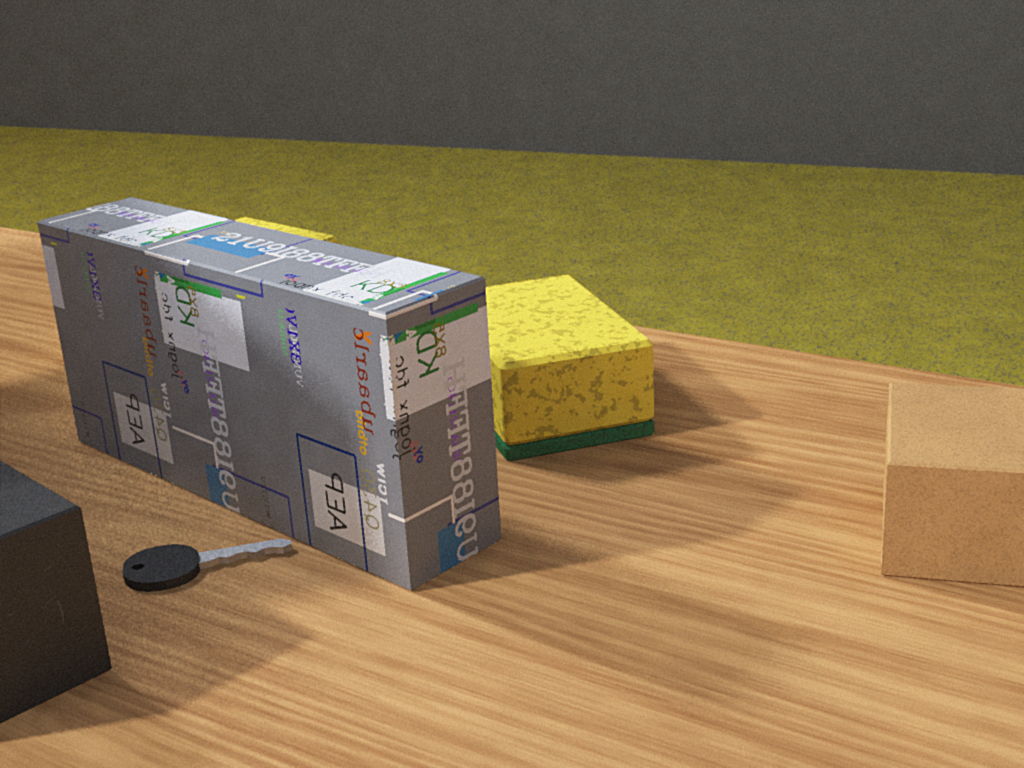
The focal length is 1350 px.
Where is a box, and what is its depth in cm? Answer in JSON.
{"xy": [284, 379], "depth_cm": 42.2}
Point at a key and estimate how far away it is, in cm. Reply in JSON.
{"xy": [186, 563], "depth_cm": 42.9}
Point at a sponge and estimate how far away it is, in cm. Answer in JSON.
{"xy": [564, 370], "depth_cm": 48.8}
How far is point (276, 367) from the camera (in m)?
0.42
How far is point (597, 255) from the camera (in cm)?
281.8
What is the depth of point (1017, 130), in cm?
322.1
